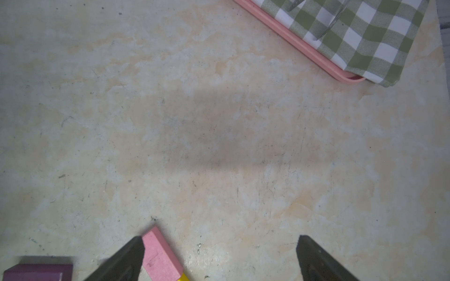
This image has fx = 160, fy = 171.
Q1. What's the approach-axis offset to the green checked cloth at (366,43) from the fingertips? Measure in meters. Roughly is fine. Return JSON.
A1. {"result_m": 0.19}

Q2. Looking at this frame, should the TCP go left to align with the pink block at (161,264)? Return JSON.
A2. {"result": true}

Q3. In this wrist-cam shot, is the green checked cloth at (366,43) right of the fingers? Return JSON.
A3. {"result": true}

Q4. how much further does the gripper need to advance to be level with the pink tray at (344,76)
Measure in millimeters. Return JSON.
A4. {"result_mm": 170}

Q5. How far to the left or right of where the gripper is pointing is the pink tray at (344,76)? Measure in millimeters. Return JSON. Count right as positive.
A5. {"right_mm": 164}

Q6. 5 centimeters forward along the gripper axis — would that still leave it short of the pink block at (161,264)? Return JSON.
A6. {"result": false}

